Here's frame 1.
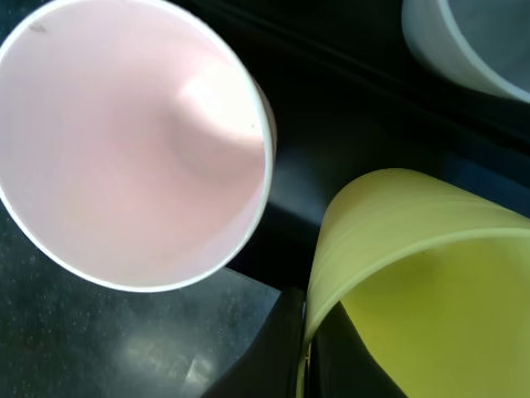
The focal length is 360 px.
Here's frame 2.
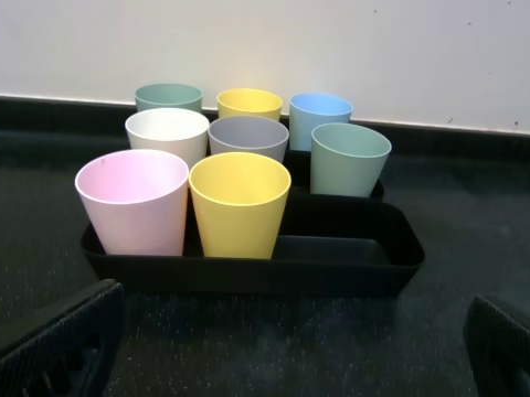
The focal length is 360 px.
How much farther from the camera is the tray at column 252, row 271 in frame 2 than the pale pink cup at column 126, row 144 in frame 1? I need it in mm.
115
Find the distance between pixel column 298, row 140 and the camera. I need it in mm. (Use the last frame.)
423
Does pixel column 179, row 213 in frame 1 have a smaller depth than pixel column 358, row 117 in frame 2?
Yes.
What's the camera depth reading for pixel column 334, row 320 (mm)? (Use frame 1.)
75
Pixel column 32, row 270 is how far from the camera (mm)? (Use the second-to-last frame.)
211
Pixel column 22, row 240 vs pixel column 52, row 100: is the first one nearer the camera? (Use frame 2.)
Yes.
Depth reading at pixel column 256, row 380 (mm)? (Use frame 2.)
229
